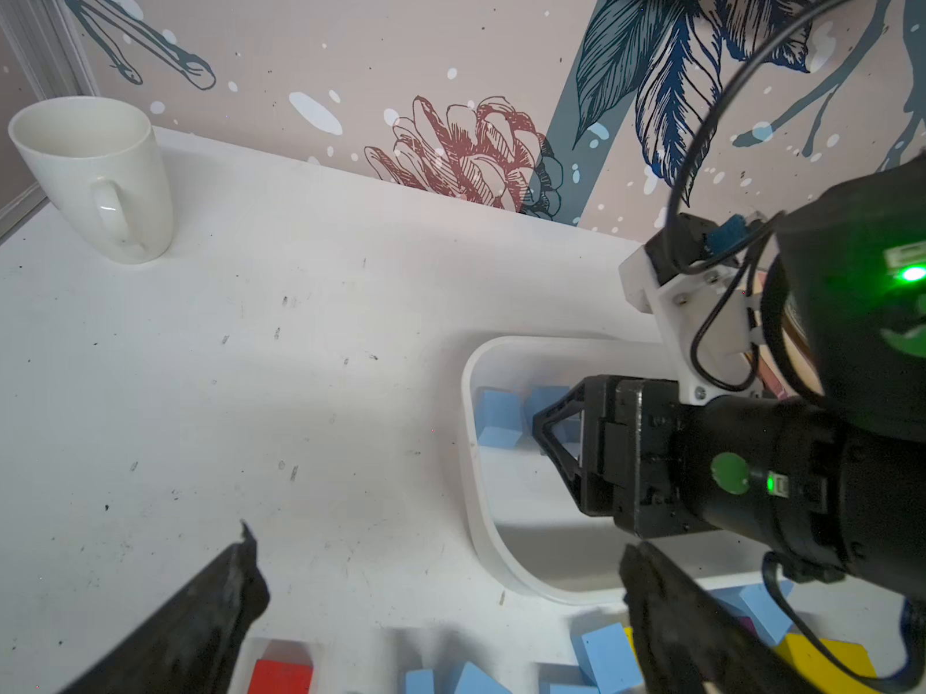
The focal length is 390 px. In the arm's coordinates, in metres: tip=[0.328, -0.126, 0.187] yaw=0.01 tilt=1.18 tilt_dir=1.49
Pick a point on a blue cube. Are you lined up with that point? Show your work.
Blue cube: at (499, 425)
Where the gripper would land if lowered vertically: (366, 635)
Gap right in the image: about 0.080 m
Gap up in the image: about 0.118 m
Image right, in the arm's axes = (cos(yaw), sin(yaw)) = (cos(0.01), sin(0.01)) = (1.000, 0.010)
Image up, in the arm's axes = (-sin(yaw), cos(yaw)) = (-0.010, 1.000)
Move = gap right * image right + gap up * image up = 0.080 * (1.000, 0.010) + 0.118 * (-0.010, 1.000) = (0.079, 0.119) m
Goal = tip + move = (0.328, -0.126) + (0.079, 0.119) = (0.407, -0.007) m
Length of the move = sqrt(0.079^2 + 0.119^2) = 0.143 m
Lined up (within 0.02 m)? 0.143 >= 0.02, so no
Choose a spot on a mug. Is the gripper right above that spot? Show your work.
Mug: at (86, 140)
Where the gripper would land if lowered vertically: (366, 635)
Gap right in the image: about -0.260 m
Gap up in the image: about 0.286 m
Image right, in the arm's axes = (cos(yaw), sin(yaw)) = (cos(0.01), sin(0.01)) = (1.000, 0.010)
Image up, in the arm's axes = (-sin(yaw), cos(yaw)) = (-0.010, 1.000)
Move = gap right * image right + gap up * image up = -0.260 * (1.000, 0.010) + 0.286 * (-0.010, 1.000) = (-0.263, 0.283) m
Goal = tip + move = (0.328, -0.126) + (-0.263, 0.283) = (0.065, 0.157) m
Length of the move = sqrt((-0.263)^2 + 0.283^2) = 0.386 m
Lined up (within 0.02 m)? 0.386 >= 0.02, so no
